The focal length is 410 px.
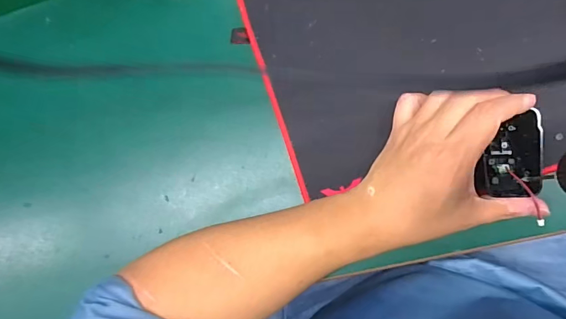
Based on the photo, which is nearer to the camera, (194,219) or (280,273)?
(280,273)

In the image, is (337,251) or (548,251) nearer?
(337,251)

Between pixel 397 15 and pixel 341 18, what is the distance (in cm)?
5.3

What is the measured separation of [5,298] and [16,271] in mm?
30

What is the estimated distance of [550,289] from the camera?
0.410 metres

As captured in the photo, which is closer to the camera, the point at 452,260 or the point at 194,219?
the point at 194,219

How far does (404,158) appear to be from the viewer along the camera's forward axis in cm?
31.4

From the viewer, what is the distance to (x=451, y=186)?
291mm

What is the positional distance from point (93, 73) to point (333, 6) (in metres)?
0.287

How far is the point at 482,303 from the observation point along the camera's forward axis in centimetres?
39.7

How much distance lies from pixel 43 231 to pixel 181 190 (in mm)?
161

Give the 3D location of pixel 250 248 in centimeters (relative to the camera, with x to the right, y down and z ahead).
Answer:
(-2.5, 7.2, 32.8)

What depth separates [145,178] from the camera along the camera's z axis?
1.406 feet

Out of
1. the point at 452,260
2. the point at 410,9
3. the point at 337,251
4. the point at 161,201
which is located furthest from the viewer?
the point at 452,260

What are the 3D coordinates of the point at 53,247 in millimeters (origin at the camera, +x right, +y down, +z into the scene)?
(-244, 94, 444)

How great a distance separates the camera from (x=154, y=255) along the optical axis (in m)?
0.343

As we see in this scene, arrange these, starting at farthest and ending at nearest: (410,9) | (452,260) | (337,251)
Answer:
(452,260) → (410,9) → (337,251)

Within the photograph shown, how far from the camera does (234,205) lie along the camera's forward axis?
0.398 m

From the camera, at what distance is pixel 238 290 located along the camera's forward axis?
0.326m

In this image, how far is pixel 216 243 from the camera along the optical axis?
33.9cm

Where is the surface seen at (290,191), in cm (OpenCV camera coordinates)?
(0.7, 3.1, 39.4)

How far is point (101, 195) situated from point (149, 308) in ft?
0.576

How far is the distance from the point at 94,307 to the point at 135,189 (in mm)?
146
